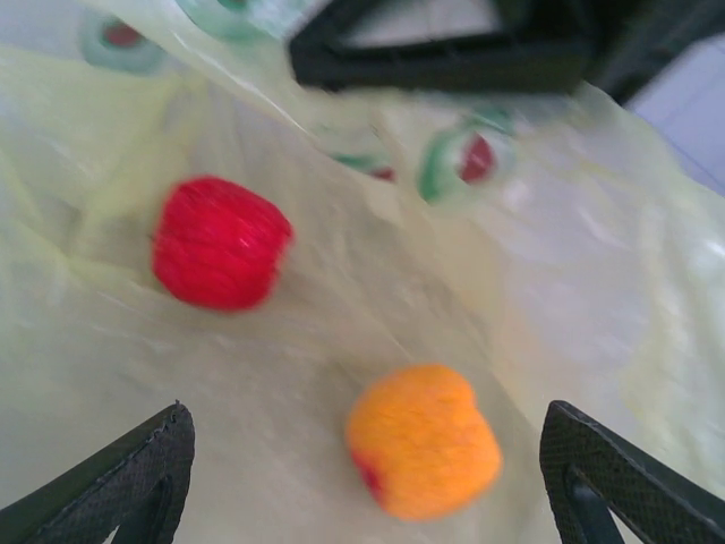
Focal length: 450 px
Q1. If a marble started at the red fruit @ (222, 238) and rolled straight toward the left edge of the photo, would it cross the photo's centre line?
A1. no

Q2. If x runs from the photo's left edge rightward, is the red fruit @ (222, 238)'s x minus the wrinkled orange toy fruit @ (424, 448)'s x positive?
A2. no

